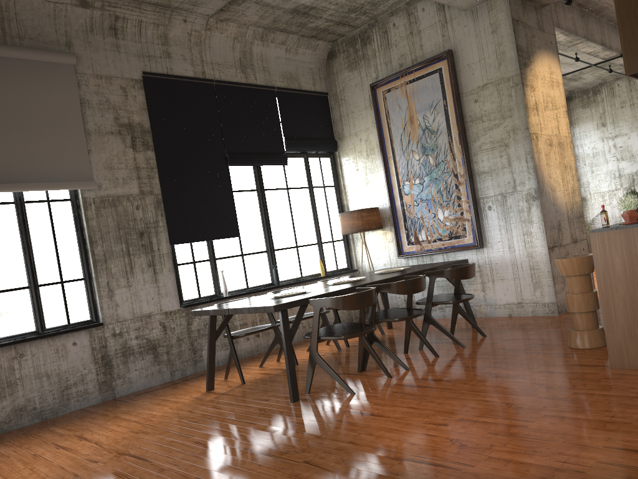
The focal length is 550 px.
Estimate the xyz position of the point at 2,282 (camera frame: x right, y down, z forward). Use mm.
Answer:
(-3728, 293, 6511)

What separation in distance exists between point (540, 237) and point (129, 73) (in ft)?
20.7

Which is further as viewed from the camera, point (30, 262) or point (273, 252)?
point (273, 252)

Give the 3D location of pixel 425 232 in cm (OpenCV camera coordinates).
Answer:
(179, -41, 932)

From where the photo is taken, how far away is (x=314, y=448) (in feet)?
13.7

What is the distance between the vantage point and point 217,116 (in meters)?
8.75

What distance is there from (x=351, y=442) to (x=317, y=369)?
9.09 ft

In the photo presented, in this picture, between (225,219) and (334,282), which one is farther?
(225,219)

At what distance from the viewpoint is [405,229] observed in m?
9.60

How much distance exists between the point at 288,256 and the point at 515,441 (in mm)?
6289

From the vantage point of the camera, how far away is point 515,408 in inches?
170

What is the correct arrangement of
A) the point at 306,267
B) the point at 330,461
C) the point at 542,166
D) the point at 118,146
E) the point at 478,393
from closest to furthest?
the point at 330,461 < the point at 478,393 < the point at 118,146 < the point at 542,166 < the point at 306,267

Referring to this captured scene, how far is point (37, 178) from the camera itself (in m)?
6.75

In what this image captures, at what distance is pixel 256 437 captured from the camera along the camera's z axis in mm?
4660

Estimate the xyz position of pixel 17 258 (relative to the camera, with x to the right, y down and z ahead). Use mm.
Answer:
(-3631, 14, 6642)

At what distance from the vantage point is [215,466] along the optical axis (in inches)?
163

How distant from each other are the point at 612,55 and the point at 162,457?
40.9 ft

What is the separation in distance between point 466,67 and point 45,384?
24.1 feet

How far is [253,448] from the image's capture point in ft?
14.4

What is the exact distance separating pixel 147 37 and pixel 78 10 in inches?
39.7

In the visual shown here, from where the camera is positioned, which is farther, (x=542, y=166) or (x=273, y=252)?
(x=273, y=252)

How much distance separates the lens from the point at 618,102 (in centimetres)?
1709

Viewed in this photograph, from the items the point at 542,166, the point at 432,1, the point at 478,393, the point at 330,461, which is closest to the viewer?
the point at 330,461
